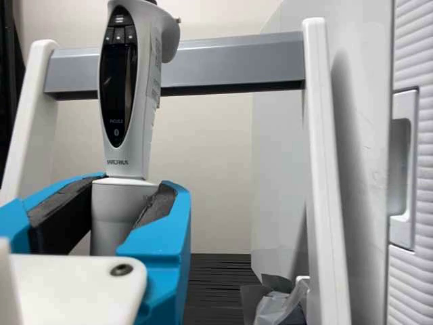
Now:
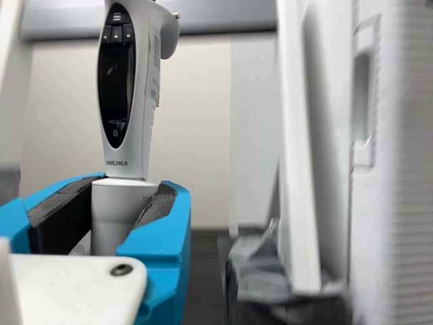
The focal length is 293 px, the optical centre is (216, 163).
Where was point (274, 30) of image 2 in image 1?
[301, 82]
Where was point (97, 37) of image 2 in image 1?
hidden
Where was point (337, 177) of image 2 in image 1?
[372, 247]
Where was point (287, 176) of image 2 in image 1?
[317, 251]
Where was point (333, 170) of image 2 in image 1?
[368, 237]
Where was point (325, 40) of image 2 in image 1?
[356, 94]
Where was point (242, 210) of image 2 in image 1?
[266, 246]
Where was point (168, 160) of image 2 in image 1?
[191, 177]
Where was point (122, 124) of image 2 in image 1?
moved
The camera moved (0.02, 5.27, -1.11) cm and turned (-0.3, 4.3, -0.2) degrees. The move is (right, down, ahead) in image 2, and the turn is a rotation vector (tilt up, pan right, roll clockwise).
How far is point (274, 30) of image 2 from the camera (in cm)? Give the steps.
Match in image 1: (301, 82)
Lens distortion: small
With the camera's turn undone = (301, 82) rotated by (0.3, -4.3, 0.2) degrees = (278, 82)
Parallax in y = 82 - 30 = 52 px
Pixels from centre = 82 - 163 = -81 px
Depth = (focal length * move down - pixels from centre * move ahead) / parallax = (293 * 5.27 - (-81) * (-1.11)) / 52 = (1544.11 - 89.91) / 52 = 1454.2 / 52 = 28.0 cm
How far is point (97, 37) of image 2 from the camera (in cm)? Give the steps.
Match in image 1: hidden, so can't triangulate
Depth ≈ 28.6 cm
